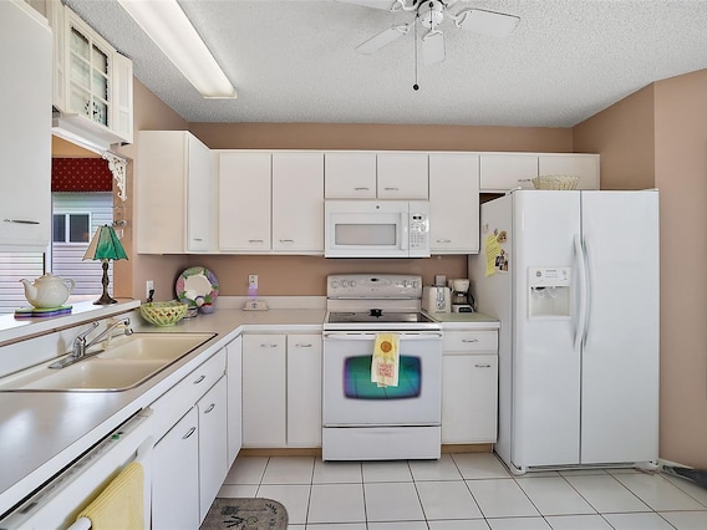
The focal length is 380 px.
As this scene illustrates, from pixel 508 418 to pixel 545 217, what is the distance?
4.36ft

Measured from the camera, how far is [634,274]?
2350mm

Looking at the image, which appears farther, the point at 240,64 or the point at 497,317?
the point at 497,317

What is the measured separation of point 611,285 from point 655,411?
33.3 inches

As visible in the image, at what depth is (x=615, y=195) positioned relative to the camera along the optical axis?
2.34 m

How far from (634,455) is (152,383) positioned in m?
2.80

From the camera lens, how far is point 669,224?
7.88 ft

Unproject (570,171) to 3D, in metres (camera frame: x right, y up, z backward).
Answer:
(1.70, 0.74, -2.91)

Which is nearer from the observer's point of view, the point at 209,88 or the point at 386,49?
the point at 386,49

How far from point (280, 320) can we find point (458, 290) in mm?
1420

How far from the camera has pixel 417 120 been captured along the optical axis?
309 cm

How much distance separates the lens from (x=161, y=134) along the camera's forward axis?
2.45m

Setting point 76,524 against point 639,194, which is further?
point 639,194

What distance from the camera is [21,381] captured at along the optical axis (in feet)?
4.62

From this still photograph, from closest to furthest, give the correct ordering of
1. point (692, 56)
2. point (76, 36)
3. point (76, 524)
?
point (76, 524) < point (76, 36) < point (692, 56)

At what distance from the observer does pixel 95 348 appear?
1.85 metres

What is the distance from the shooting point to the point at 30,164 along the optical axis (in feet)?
4.03

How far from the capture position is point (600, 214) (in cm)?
234

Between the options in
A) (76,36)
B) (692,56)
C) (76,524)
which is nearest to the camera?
(76,524)

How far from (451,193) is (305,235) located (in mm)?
1170

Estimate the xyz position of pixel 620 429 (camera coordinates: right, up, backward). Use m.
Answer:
(1.69, -1.04, -2.35)

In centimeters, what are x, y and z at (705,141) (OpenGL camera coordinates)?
(219, 77, -230)

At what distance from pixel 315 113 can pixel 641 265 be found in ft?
8.28
